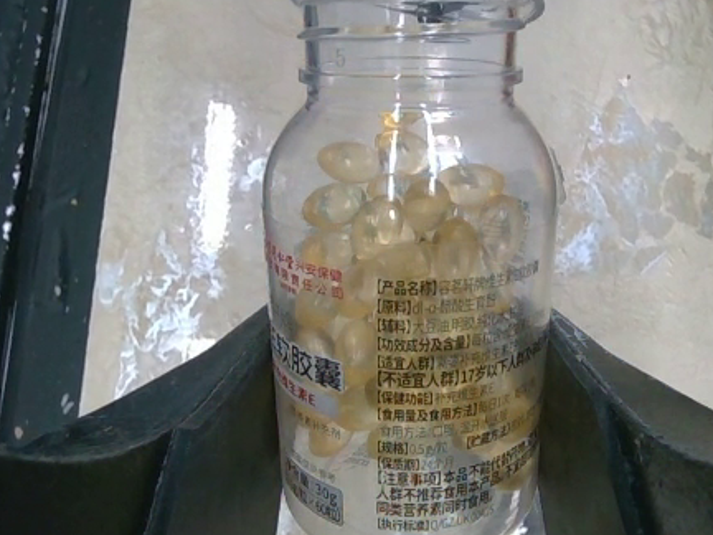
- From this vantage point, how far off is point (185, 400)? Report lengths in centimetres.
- 9.1 cm
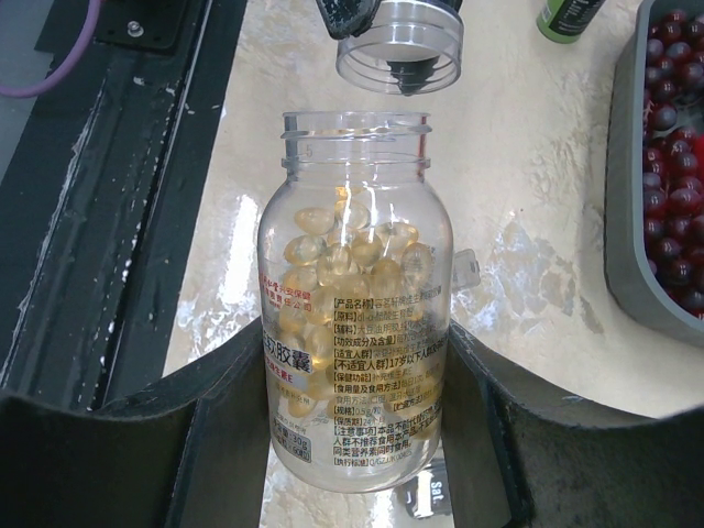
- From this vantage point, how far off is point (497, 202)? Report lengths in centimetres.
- 38.0 cm
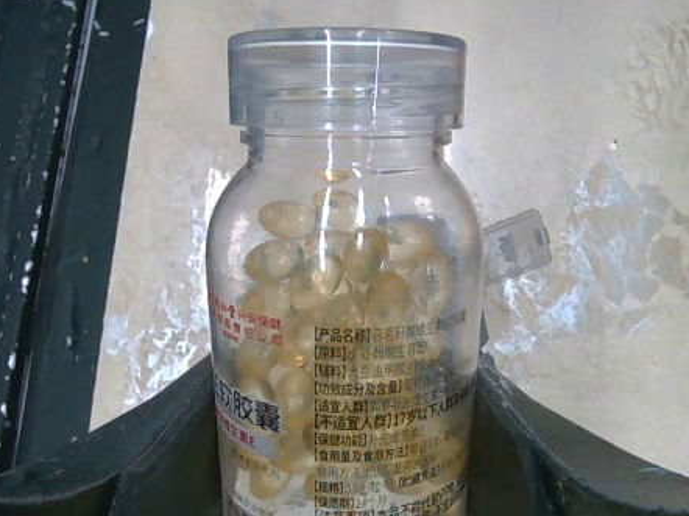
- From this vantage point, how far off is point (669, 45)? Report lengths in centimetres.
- 36.6 cm
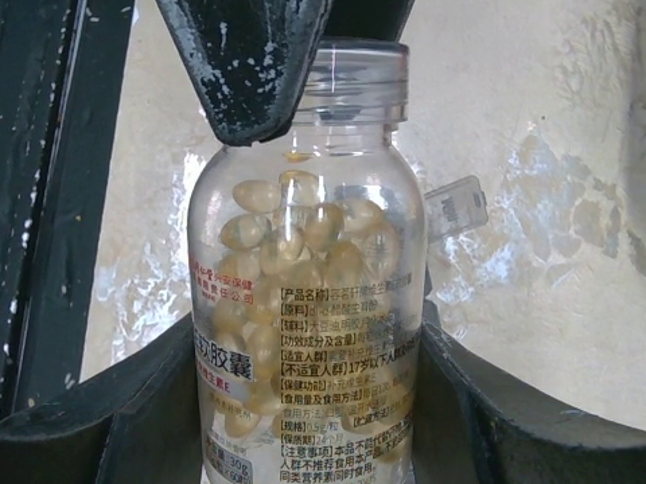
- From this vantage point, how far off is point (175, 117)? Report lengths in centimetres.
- 33.5 cm
